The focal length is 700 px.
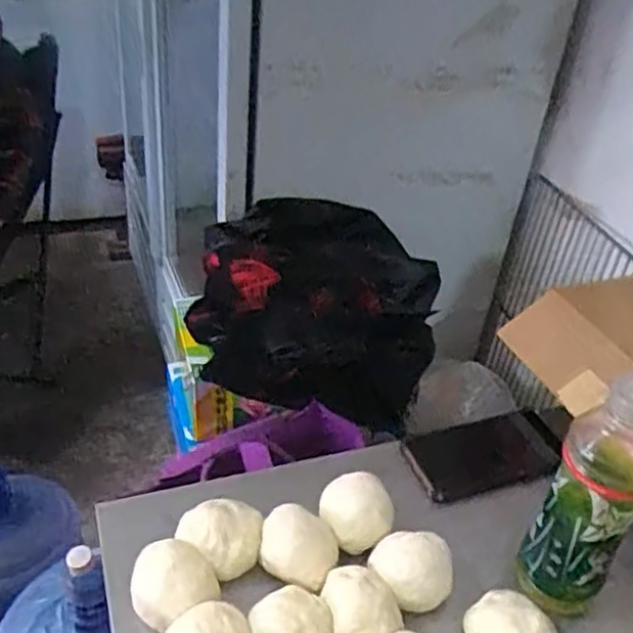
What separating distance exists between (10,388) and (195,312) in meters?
1.014

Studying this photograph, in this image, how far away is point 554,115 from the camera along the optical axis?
4.005 feet

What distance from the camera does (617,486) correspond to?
512 mm

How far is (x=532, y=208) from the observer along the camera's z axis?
1.311 metres

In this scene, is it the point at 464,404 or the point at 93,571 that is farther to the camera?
the point at 464,404

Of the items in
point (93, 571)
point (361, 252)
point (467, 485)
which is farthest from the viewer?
point (361, 252)

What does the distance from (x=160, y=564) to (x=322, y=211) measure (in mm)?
660

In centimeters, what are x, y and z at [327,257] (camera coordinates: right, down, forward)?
(1.7, -8.9, 105.1)

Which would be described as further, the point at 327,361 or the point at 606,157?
the point at 606,157

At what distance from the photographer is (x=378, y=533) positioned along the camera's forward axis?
61.4 cm

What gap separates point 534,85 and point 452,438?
721 millimetres

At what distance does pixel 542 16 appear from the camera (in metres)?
1.096

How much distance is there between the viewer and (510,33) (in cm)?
111.3

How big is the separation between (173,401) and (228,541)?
0.525 m

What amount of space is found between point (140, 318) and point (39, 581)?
3.384 ft

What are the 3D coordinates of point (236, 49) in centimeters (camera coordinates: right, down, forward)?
(-13.5, -45.0, 118.4)

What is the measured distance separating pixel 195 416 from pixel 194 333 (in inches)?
4.70

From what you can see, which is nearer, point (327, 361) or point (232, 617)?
point (232, 617)

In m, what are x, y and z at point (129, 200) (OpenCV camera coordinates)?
(-0.633, -0.391, 2.377)

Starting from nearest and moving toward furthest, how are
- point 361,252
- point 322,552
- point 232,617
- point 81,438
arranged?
point 232,617 < point 322,552 < point 361,252 < point 81,438

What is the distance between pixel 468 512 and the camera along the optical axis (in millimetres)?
682

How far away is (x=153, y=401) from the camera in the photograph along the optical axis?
1888 mm

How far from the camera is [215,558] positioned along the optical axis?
57.5 cm
